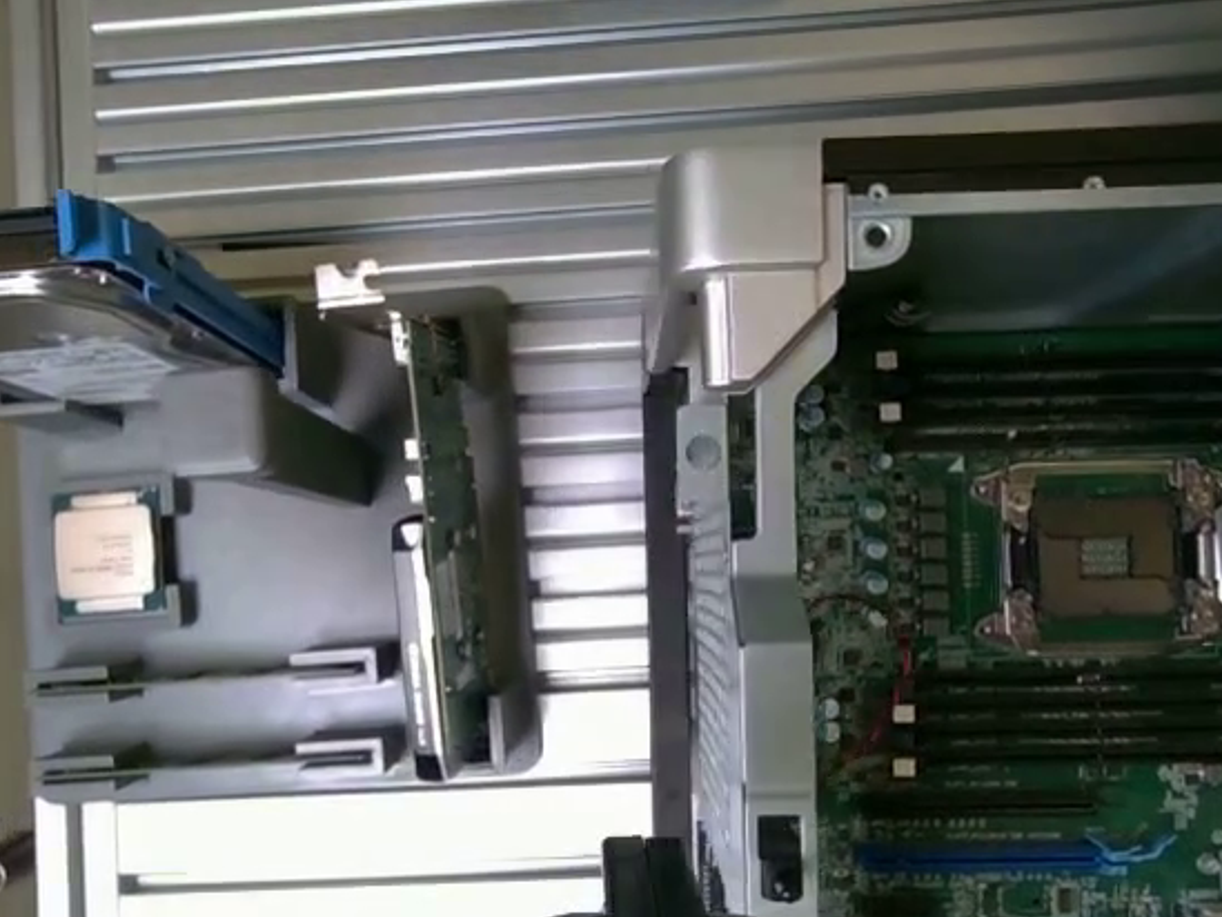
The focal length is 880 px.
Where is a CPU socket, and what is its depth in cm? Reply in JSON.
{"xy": [1105, 539], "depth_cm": 34.7}
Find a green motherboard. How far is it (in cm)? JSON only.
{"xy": [1047, 559], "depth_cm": 34.8}
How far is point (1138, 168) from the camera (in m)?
0.204
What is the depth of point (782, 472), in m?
0.220
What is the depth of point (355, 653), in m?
0.348
